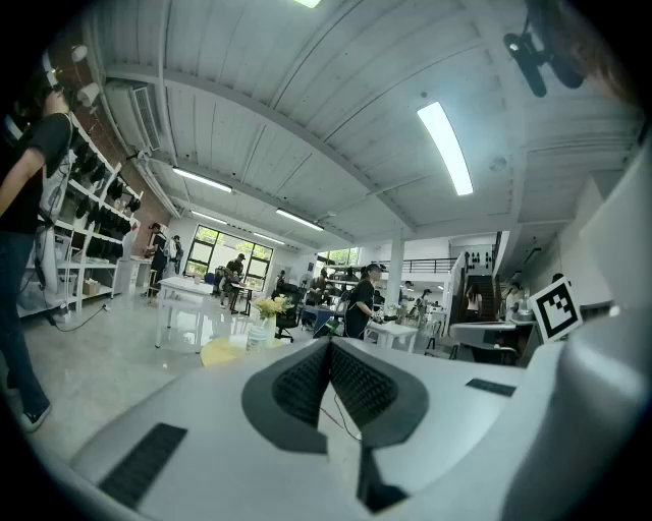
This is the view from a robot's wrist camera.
Query: So how far away from us is the table at 222,349 in this picture? Roughly is fine. Spell it out.
Result: sixty-one centimetres
Query: How much distance separates the camera from the spot at pixel 433,162? Roughly is fine. Spell it out.
Result: one hundred fifty-two centimetres
Query: Please identify which of the spot at pixel 381,201 and the spot at pixel 248,187 is nearest the camera.
Result: the spot at pixel 381,201
Query: Do you think the spot at pixel 356,211 or the spot at pixel 413,129 is closer to the camera?
Result: the spot at pixel 413,129
Query: Estimate the camera's range to the spot at pixel 233,268. Roughly is fine. Spell it out.
Result: three hundred eighty-four centimetres
Query: please estimate depth for the spot at pixel 303,158
Roughly is fine. Spell it out.
Result: two hundred centimetres
Query: Could you tell me how far apart the spot at pixel 356,211 and the table at 222,349 really are? Roughly is fine. Spell it out.
Result: three hundred twenty-two centimetres
